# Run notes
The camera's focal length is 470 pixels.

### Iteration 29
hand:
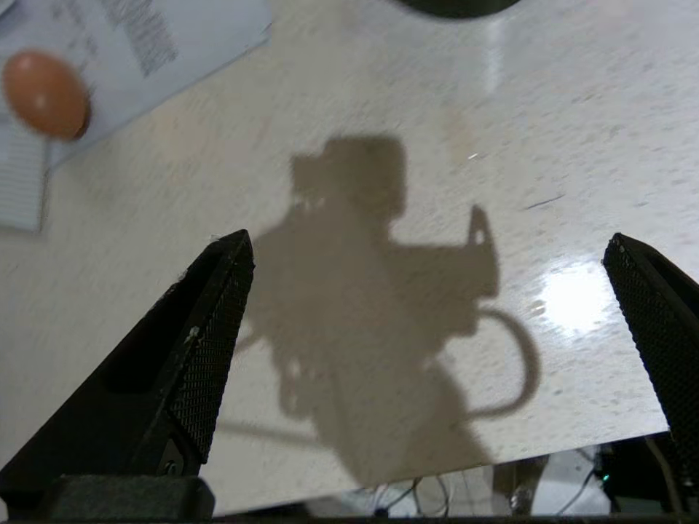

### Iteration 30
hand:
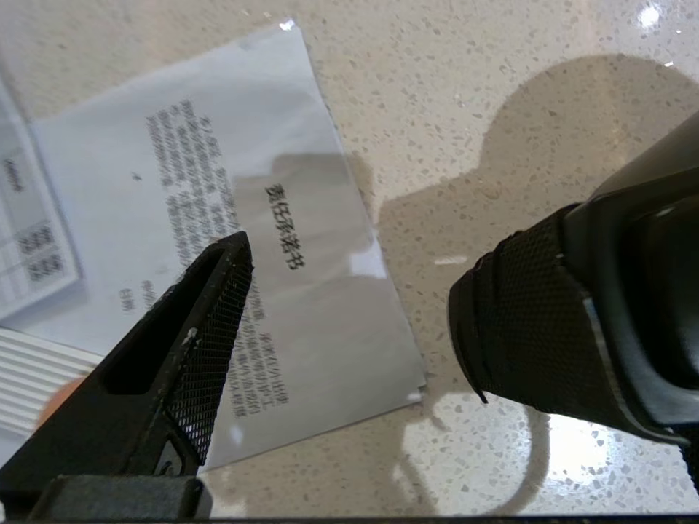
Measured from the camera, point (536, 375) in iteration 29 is 28 cm away.
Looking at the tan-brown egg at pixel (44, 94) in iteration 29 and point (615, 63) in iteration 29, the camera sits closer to point (615, 63) in iteration 29.
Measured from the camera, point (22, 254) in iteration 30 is 28 cm away.
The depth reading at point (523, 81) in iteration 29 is 28 cm.
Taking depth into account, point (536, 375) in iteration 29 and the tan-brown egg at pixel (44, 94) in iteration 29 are 37 cm apart.
